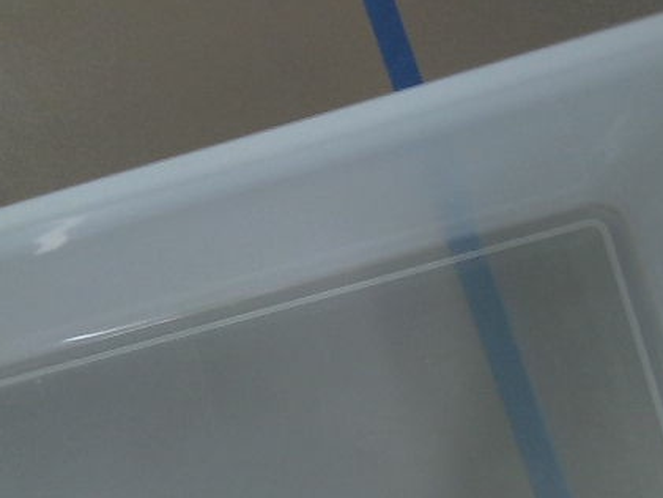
point [542, 290] or point [52, 211] nearer to camera

Point [52, 211].

